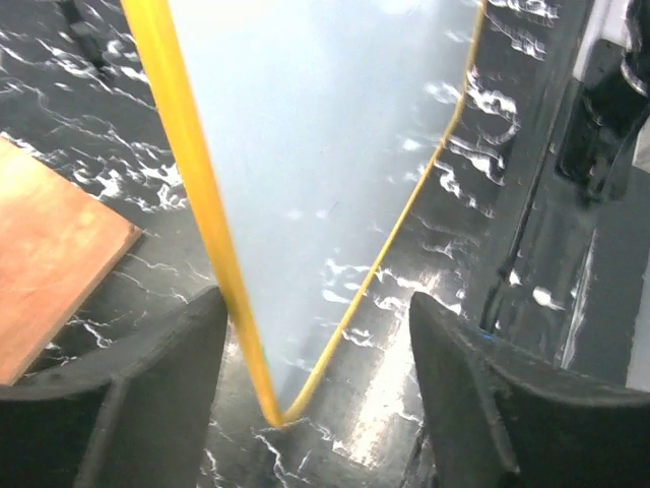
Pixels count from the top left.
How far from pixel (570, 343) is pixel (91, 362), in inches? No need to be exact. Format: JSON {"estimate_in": 15}
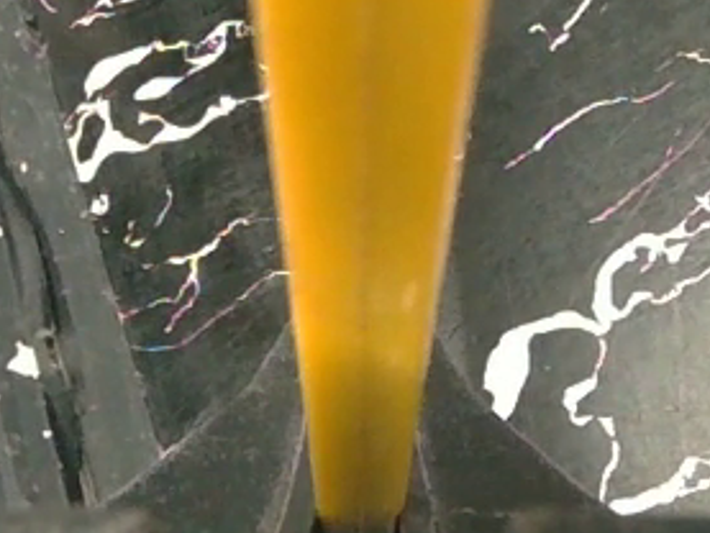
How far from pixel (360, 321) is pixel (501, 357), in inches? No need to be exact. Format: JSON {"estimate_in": 10}
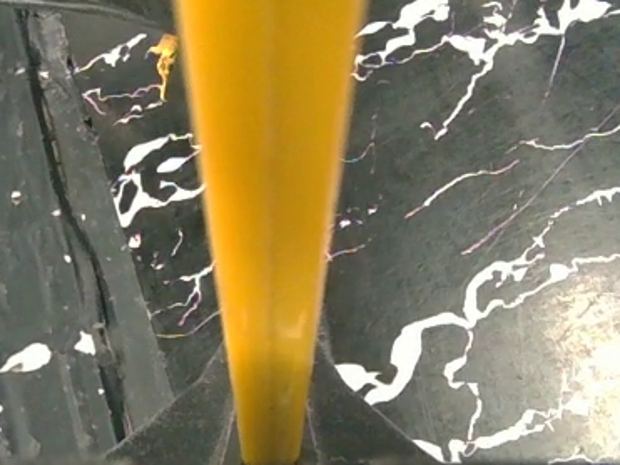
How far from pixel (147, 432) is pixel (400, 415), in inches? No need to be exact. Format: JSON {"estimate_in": 9}
